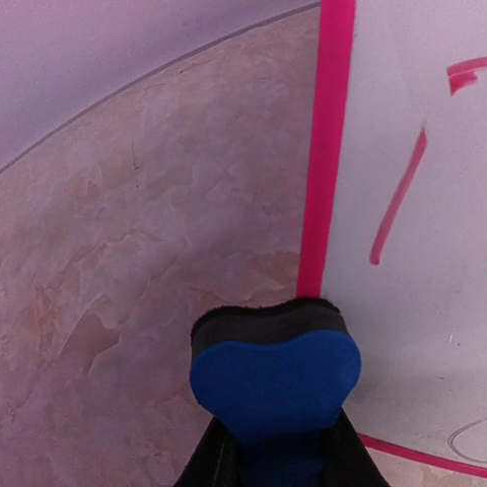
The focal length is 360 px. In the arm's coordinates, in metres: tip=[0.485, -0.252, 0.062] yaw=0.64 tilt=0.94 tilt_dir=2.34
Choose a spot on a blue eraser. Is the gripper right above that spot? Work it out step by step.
Blue eraser: at (275, 374)
Where the gripper would land: (278, 421)
Error right in the image: about 0.005 m
Error up in the image: about 0.010 m
Image right, in the arm's axes = (cos(yaw), sin(yaw)) = (cos(0.64), sin(0.64)) = (0.802, 0.597)
Image up, in the arm's axes = (-sin(yaw), cos(yaw)) = (-0.597, 0.802)
Move = error right * image right + error up * image up = 0.005 * (0.802, 0.597) + 0.010 * (-0.597, 0.802) = (-0.002, 0.011) m
Goal = tip + move = (0.485, -0.252) + (-0.002, 0.011) = (0.483, -0.241) m
Distance to move = sqrt((-0.002)^2 + 0.011^2) = 0.011 m
Lined up (within 0.02 m)? 0.011 < 0.02, so yes
